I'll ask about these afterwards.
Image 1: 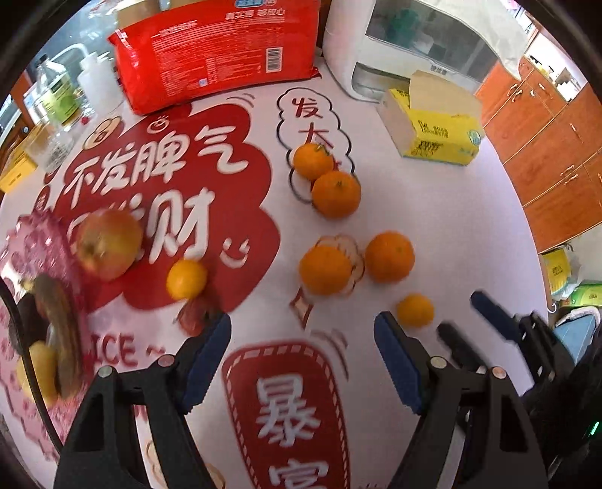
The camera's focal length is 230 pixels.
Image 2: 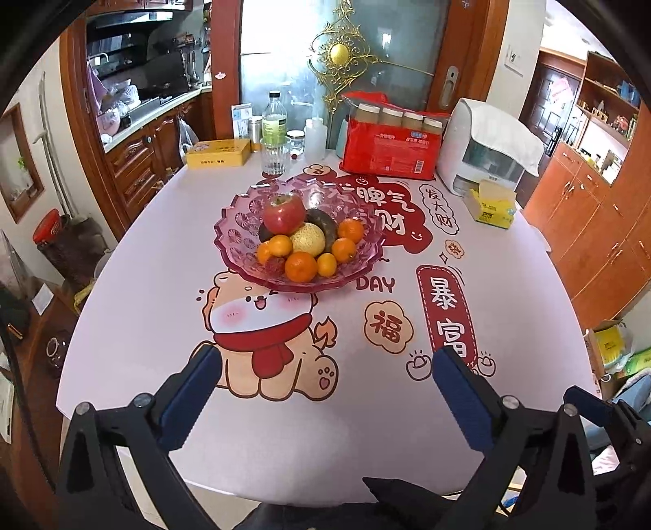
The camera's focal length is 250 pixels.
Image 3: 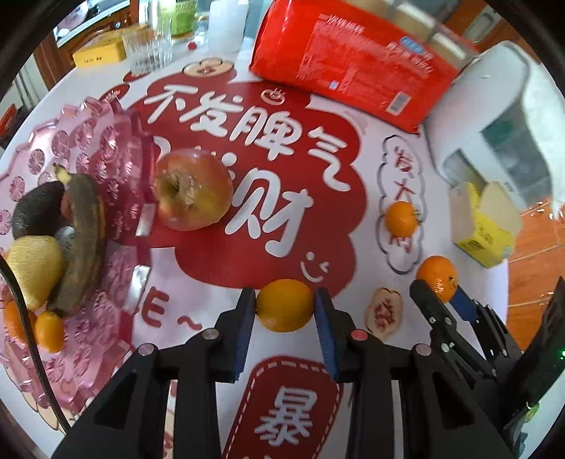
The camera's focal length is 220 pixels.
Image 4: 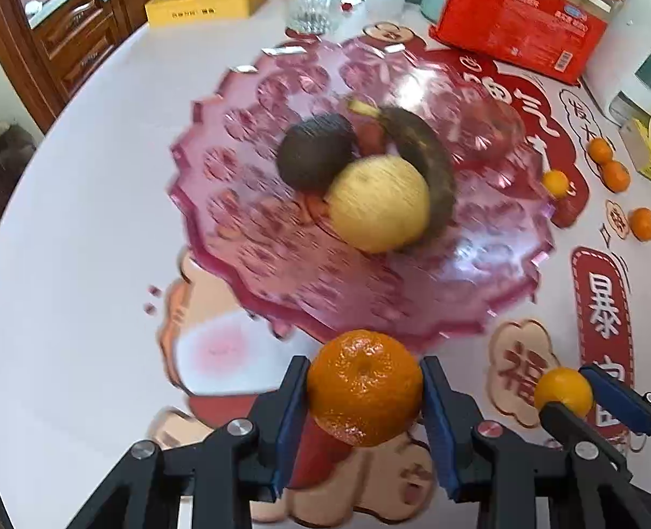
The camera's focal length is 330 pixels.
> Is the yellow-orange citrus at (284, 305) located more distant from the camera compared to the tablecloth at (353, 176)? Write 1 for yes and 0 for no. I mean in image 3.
0
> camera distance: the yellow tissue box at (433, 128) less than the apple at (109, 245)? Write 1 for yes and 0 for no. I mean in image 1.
0
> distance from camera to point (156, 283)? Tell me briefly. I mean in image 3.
Approximately 15.8cm.
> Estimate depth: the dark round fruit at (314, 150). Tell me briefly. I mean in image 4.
Roughly 22.3cm.
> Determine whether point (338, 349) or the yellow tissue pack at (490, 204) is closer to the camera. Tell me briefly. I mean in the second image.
Point (338, 349), by the look of it.
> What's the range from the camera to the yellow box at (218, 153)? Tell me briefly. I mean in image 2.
Roughly 59.9cm.
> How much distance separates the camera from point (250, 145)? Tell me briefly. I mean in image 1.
It's about 23.8cm away.
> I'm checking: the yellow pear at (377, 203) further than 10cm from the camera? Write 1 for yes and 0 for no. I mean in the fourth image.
1
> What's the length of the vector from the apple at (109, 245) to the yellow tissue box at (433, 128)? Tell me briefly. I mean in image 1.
Just about 35.7cm.
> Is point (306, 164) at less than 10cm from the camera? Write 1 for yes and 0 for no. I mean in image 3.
0
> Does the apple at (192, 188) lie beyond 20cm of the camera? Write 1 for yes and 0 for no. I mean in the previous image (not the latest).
0
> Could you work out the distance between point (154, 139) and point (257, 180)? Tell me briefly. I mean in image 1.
They're about 16.4cm apart.
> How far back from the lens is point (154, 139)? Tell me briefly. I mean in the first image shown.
Looks like 22.9cm.
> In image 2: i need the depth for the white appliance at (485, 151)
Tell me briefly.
52.2cm from the camera.
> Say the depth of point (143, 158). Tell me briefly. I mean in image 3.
Point (143, 158) sits about 11.5cm away.
